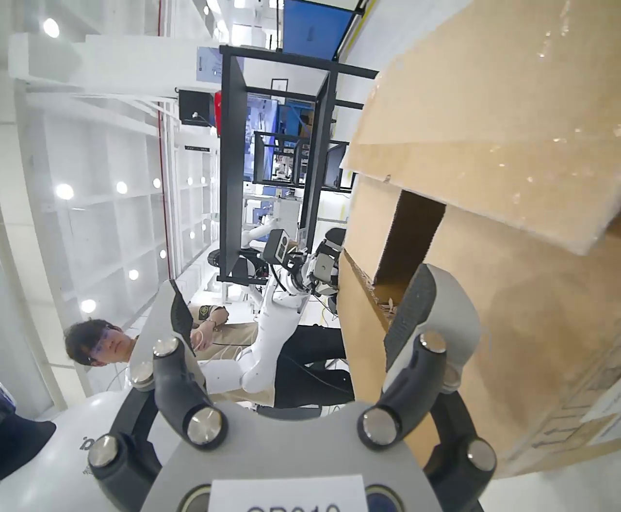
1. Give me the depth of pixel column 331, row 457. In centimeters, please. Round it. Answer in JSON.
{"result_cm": 6}
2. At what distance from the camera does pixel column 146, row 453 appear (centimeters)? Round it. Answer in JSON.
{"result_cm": 7}
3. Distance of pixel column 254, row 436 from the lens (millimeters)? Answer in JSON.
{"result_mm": 61}
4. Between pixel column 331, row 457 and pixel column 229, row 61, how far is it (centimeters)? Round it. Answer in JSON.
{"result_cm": 95}
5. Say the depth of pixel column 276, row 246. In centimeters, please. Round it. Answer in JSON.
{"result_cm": 44}
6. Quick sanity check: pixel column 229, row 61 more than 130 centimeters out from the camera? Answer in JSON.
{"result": false}
